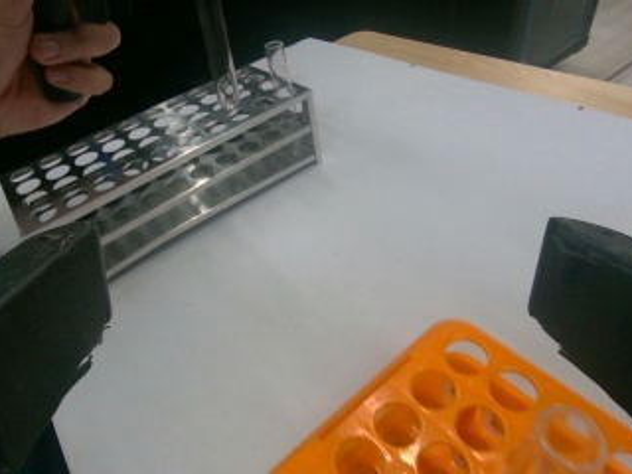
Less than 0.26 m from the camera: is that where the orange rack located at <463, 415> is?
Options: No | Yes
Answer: Yes
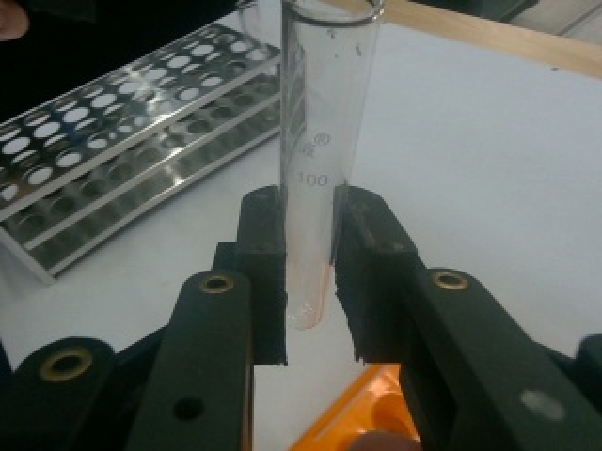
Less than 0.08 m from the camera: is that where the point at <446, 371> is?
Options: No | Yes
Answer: Yes
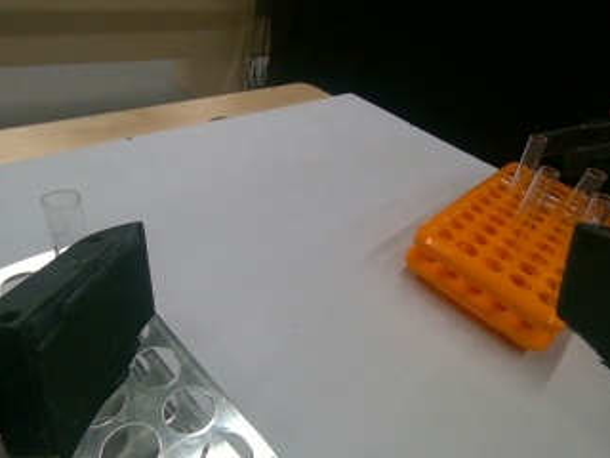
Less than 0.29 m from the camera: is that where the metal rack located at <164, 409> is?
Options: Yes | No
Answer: Yes
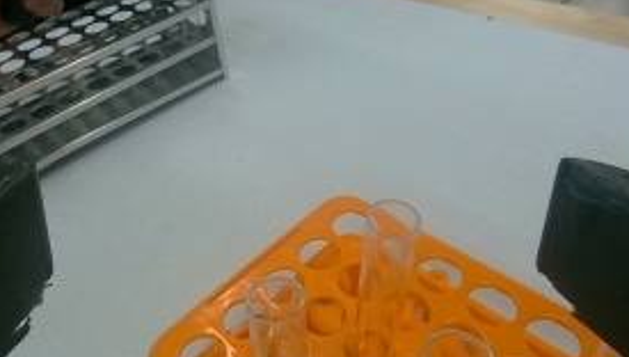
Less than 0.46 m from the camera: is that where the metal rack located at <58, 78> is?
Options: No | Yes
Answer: Yes
